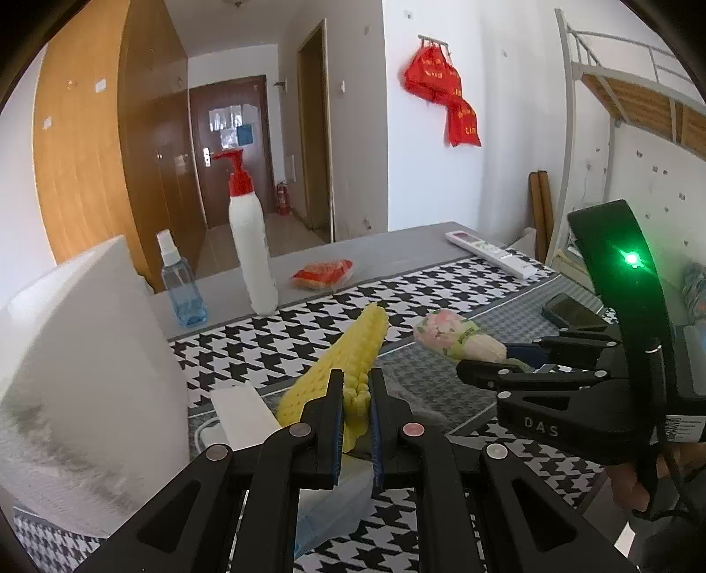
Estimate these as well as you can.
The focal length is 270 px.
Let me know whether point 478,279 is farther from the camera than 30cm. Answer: Yes
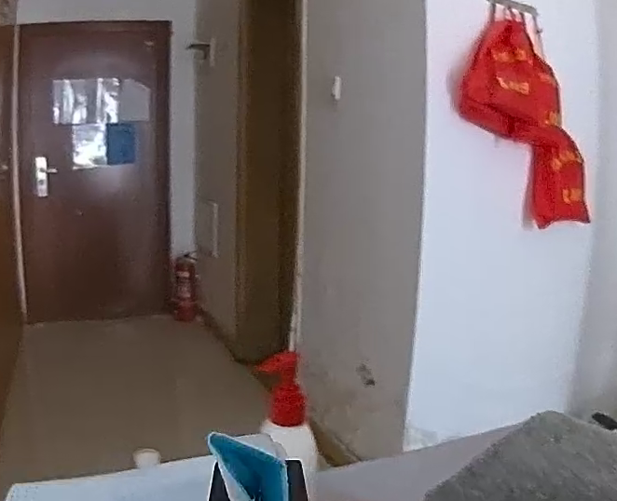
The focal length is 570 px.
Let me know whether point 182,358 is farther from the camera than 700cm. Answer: No
